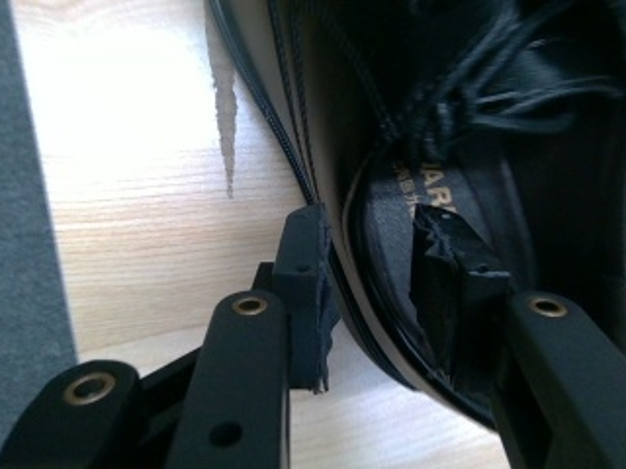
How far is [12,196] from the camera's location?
826mm

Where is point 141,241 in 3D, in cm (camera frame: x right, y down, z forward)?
(-7.3, 0.3, 18.4)

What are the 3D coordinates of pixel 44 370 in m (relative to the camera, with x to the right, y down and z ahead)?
(-0.546, 0.276, 0.877)

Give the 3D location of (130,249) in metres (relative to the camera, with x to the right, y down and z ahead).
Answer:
(-0.078, 0.006, 0.184)

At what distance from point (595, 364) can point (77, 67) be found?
0.20 meters

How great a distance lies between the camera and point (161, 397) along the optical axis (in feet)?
0.23

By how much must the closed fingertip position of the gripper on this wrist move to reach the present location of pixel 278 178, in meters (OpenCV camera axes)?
(-0.029, -0.027, 0.077)

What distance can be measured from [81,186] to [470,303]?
16.5 cm

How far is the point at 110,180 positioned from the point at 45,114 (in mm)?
36

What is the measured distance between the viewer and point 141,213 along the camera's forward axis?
183 mm

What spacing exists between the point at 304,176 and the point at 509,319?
10.8 cm

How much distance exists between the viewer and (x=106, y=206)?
7.14 inches

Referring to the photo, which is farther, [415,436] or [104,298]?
[415,436]

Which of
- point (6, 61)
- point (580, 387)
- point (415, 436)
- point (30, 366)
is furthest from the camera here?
point (30, 366)

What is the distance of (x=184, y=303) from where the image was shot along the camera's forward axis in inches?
7.43

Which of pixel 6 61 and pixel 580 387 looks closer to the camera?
pixel 580 387

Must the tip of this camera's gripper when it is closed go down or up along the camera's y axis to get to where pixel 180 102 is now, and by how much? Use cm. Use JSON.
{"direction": "up", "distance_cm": 5.8}

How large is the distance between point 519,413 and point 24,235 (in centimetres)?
97.0

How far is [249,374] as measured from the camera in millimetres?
60

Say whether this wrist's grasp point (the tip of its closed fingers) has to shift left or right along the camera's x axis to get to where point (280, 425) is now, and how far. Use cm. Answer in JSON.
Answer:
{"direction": "left", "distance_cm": 1.8}

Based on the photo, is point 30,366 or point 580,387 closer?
point 580,387

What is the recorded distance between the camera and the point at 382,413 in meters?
0.20

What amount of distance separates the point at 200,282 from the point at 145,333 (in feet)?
0.11

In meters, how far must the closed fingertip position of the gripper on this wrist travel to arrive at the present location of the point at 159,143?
0.11

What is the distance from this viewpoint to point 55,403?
0.186 feet

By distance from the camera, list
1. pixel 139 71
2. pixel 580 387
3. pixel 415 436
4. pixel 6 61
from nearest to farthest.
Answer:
pixel 580 387 < pixel 139 71 < pixel 415 436 < pixel 6 61

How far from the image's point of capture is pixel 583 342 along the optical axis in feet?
0.21
